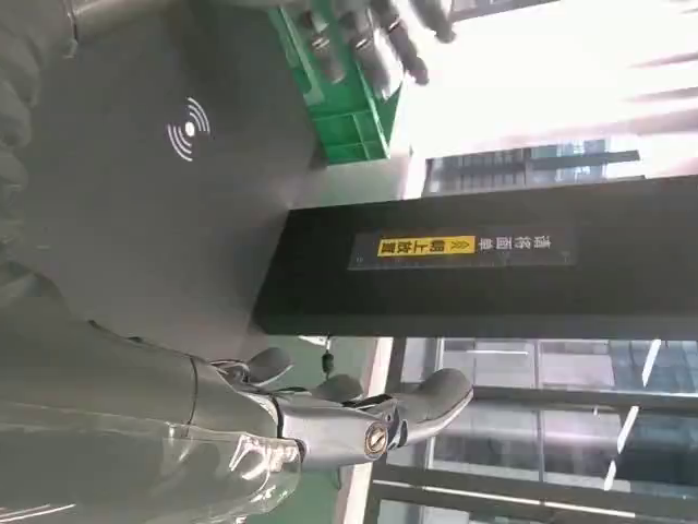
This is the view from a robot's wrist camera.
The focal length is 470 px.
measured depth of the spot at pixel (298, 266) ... 466 mm
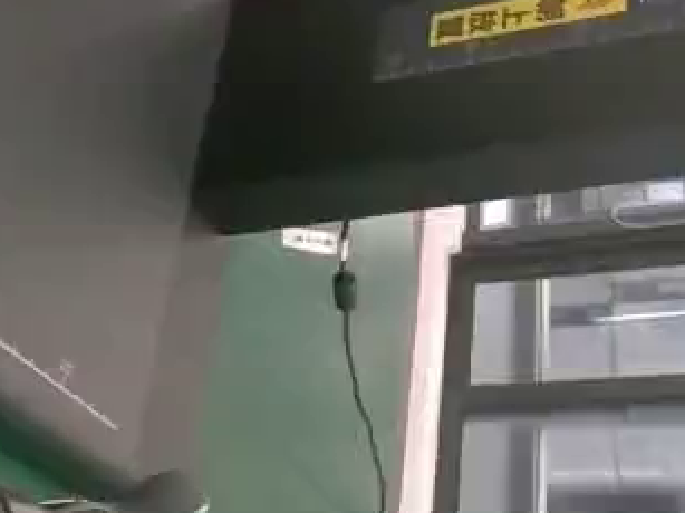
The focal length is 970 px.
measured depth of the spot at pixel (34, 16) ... 361 mm
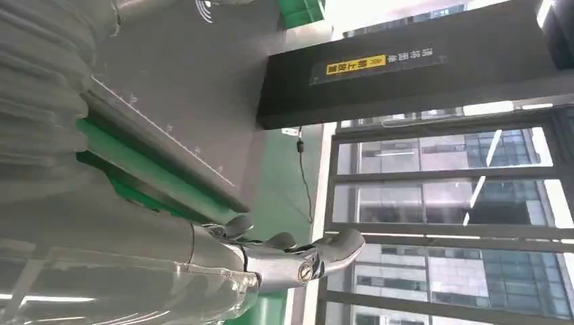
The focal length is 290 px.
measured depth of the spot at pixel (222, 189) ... 393 mm
